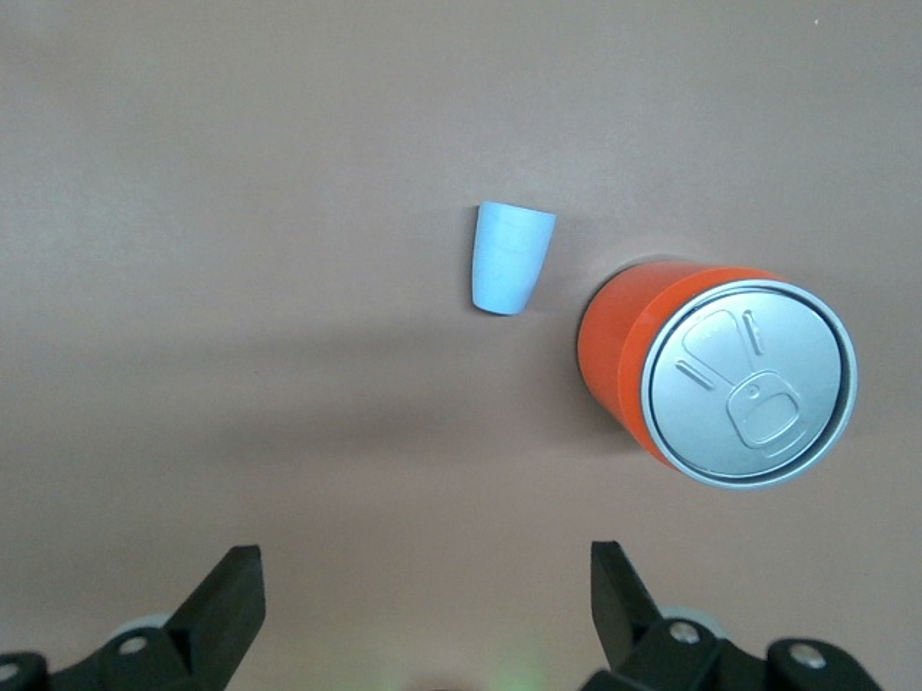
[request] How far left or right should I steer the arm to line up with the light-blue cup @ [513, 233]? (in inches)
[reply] Just about 2.5 in to the right.
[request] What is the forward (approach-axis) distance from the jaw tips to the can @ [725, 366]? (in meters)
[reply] Estimated 0.259 m.
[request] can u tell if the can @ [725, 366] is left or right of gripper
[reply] For the can @ [725, 366], it's right.
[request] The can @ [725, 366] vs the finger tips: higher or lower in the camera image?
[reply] The can @ [725, 366] is higher in the camera image.
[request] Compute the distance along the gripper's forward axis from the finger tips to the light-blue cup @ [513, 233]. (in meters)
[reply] 0.398 m.
